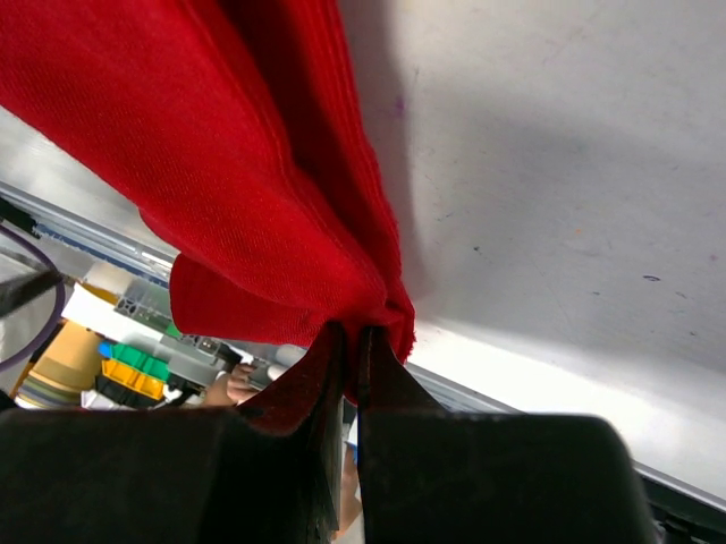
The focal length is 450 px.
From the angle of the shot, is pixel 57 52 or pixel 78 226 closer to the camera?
pixel 57 52

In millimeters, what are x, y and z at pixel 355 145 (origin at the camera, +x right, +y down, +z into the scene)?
(-3, -18, 66)

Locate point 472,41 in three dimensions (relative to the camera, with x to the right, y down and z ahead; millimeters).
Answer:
(10, -24, 46)

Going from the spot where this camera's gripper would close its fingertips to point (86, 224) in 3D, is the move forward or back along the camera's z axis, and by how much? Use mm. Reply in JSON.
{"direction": "forward", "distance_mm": 103}

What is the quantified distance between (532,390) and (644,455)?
81mm

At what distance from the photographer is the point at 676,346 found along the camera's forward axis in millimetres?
92

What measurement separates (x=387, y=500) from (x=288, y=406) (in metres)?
0.05

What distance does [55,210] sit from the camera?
0.824 ft

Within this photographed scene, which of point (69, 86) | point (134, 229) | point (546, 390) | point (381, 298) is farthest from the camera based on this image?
point (134, 229)

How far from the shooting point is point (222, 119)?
66mm

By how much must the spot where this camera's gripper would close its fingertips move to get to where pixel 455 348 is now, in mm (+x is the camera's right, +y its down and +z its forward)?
(37, 12, 21)

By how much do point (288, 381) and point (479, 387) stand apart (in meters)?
0.15

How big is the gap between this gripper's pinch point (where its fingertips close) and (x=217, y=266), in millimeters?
55

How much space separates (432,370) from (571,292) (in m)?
0.15

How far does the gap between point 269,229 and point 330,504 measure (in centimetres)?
5.5

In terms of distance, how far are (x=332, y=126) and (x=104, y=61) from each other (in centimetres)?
3.7

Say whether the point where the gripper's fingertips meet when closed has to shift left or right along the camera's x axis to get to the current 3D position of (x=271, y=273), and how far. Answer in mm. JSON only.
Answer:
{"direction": "left", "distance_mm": 19}

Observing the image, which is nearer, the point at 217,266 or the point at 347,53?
the point at 347,53

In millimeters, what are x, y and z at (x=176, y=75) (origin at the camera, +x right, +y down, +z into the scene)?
(-27, -27, 61)

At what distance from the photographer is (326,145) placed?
68 millimetres

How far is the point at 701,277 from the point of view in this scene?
0.07 meters

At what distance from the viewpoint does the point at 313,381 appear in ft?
0.30

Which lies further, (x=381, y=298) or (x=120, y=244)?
(x=120, y=244)

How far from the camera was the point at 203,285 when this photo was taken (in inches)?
5.82

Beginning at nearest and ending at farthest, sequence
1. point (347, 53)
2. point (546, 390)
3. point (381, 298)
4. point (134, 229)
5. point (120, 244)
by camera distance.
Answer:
point (347, 53) → point (381, 298) → point (546, 390) → point (134, 229) → point (120, 244)

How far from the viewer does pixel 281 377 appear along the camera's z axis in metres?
0.09

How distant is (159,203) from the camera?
9.3 cm
